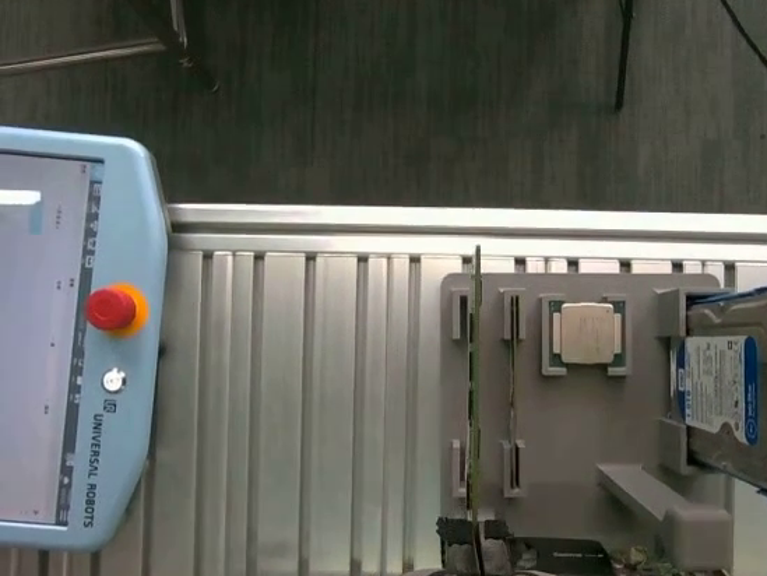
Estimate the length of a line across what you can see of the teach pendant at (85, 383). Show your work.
True span ≈ 29.4 cm
Edges: (85, 134), (85, 550)
Span in pixels = 550 - 134 = 416 px
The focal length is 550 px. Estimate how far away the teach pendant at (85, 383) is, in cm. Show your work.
Depth = focal length · true span / span in pixels = 550 · 29.4 / 416 = 38.9 cm
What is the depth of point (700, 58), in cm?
129.1
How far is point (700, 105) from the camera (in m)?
1.283
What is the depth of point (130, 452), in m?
0.383
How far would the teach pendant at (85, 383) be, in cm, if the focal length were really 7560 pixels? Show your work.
Depth = focal length · true span / span in pixels = 7560 · 29.4 / 416 = 534.3 cm
